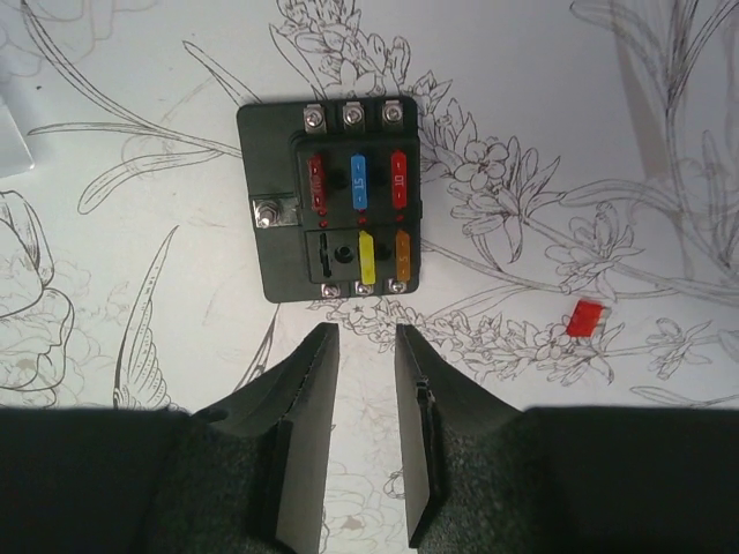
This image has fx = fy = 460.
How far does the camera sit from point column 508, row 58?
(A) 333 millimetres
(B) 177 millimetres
(B) 177 millimetres
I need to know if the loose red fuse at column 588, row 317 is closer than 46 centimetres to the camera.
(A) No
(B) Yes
(B) Yes
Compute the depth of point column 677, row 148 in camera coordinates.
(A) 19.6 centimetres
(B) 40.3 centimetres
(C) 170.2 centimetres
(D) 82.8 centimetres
(A) 19.6 centimetres
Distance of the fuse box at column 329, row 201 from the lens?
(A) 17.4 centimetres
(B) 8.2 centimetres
(A) 17.4 centimetres
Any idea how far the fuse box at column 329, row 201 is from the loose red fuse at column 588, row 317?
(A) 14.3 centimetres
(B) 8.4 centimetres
(A) 14.3 centimetres
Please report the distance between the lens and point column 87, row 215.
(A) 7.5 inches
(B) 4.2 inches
(A) 7.5 inches
